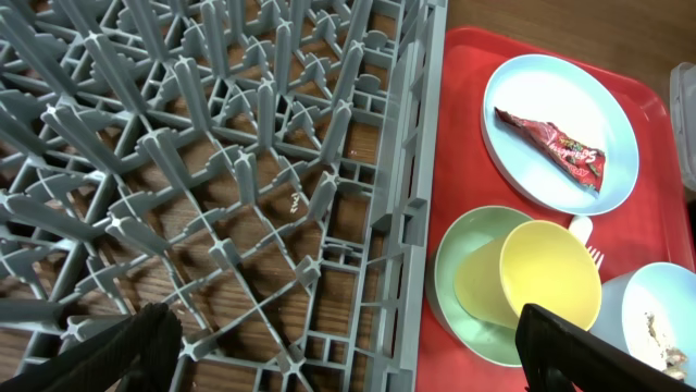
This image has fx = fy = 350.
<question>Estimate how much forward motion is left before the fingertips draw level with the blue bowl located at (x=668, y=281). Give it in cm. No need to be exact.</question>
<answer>18</answer>
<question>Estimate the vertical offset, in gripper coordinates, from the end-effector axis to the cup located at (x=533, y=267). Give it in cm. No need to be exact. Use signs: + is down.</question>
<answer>10</answer>
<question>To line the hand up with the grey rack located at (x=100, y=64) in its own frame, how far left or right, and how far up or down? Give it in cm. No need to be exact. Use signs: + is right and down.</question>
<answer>-16, -5</answer>
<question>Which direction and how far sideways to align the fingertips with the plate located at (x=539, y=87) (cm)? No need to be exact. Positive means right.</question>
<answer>21</answer>
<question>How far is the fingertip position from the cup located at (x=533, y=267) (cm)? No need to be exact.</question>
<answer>23</answer>
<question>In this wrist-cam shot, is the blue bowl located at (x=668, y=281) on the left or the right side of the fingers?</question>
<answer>right</answer>
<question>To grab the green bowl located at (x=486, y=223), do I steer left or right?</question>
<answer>right</answer>
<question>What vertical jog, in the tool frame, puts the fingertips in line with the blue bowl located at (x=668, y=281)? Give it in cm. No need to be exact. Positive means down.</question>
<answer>14</answer>
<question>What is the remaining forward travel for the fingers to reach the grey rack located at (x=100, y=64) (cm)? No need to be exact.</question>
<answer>17</answer>
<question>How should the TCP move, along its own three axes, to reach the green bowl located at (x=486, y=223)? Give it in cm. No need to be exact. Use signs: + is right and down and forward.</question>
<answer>12, 8, 19</answer>
